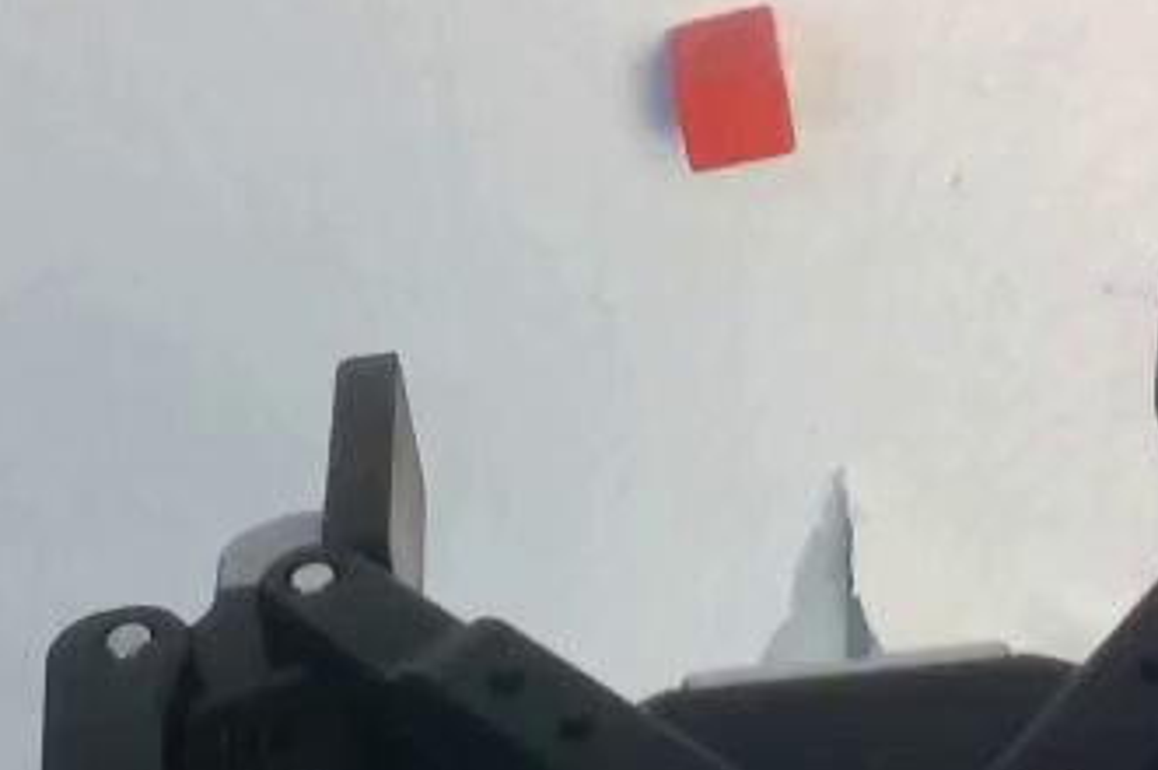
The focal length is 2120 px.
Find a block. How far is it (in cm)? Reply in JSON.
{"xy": [729, 78], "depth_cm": 56.2}
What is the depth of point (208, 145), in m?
0.60
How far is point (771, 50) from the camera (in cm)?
55.9
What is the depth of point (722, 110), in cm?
56.1
